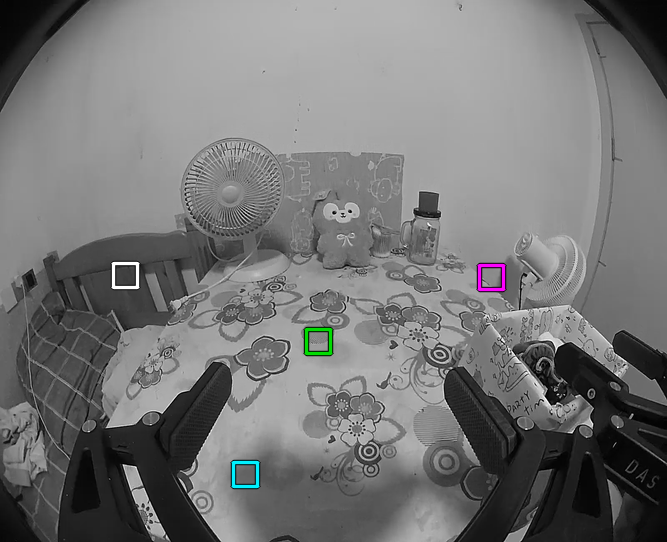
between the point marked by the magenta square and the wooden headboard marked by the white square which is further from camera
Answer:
point marked by the magenta square
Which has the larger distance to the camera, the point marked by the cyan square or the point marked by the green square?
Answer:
point marked by the green square
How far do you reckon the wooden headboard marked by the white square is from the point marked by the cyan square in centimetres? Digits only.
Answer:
82.3
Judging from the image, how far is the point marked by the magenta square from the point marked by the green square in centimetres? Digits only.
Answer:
77.6
